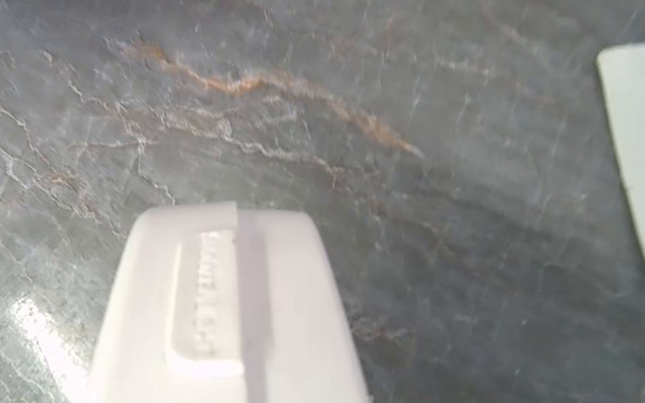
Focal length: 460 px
lens-to-point at (1, 330) distance: 0.216 meters
camera-to-point at (628, 326) distance: 0.233 meters
the point at (355, 176) depth from viewpoint: 0.243 meters
the point at (1, 330) ↔ the point at (154, 301) distance: 0.209 meters
depth to the point at (392, 266): 0.234 meters
the point at (471, 226) depth: 0.240 meters
farther-by the point at (224, 23) vs the point at (154, 301): 0.191 meters
